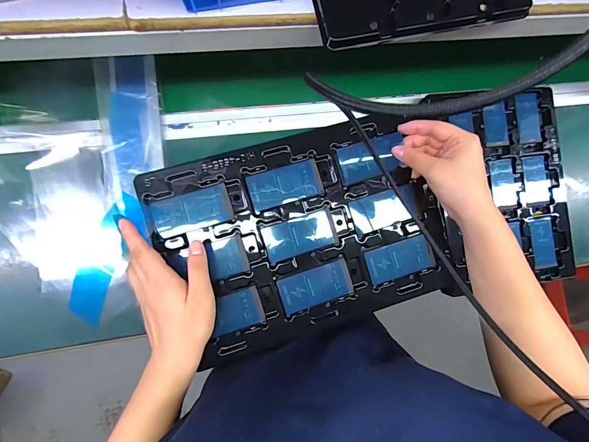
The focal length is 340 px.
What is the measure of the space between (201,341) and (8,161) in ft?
1.350

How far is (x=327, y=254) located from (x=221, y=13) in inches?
10.50

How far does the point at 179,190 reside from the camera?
39.4cm

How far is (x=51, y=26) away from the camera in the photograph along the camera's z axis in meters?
0.326

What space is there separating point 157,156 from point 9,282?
0.885 feet

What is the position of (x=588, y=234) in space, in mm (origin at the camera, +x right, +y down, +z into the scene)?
(533, 25, 565)

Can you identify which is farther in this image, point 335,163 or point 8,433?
point 8,433

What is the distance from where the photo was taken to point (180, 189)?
0.394 metres

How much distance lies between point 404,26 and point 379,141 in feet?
0.403

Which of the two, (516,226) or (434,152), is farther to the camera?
(516,226)

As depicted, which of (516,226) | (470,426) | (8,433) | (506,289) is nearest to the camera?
(470,426)

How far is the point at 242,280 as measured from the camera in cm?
39.0

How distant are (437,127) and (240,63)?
1.335 feet

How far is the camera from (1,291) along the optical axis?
1.742 ft

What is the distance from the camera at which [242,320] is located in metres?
0.393

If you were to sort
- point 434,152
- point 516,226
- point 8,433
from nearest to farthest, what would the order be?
point 434,152
point 516,226
point 8,433

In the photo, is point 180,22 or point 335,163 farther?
point 335,163

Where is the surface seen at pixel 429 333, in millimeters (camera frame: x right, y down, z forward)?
(305, 254, 740)

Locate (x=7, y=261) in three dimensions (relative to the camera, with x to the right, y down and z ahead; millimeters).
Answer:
(-402, 58, 532)

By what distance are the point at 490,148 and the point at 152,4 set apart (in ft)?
1.660

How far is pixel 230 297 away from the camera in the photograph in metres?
0.391

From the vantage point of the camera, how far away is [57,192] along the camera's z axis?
537 mm

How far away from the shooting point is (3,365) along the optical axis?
45.61 inches
